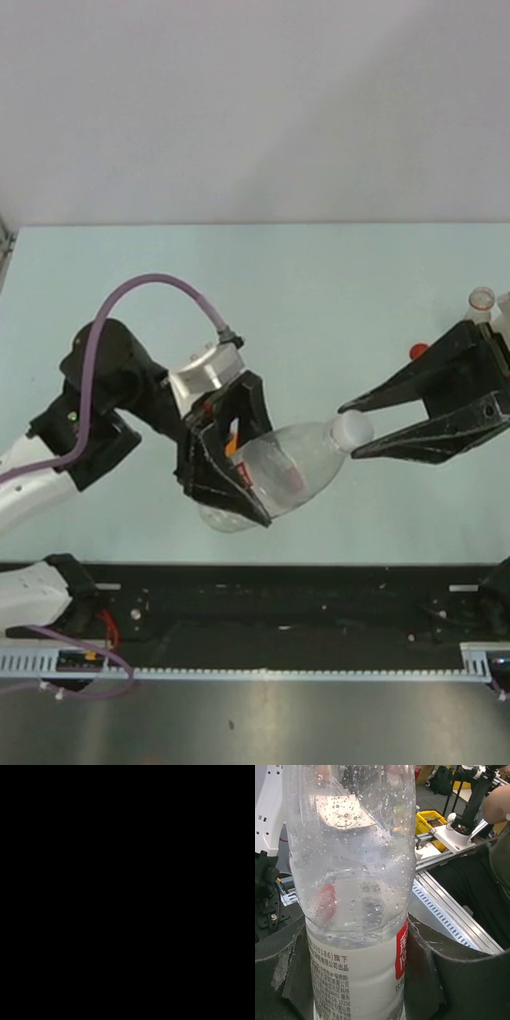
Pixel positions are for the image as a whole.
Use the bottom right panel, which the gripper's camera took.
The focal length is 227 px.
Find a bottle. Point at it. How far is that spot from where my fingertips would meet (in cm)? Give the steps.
Where the fingertips would meet: pixel (359, 909), depth ≈ 14.9 cm
Bottle: pixel (348, 857), depth ≈ 8.1 cm
Forward = object depth − fingertip depth = 8.1 − 14.9 = -6.8 cm
Right of the fingertips ≈ -0.3 cm
Down from the fingertips ≈ -2.6 cm
Straight-line distance = √(forward² + right² + down²) = √((-6.8)² + (-0.3)² + (-2.6)²) = 7.3 cm
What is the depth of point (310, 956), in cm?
10.1
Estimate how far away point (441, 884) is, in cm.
81.8
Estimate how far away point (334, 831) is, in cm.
7.9
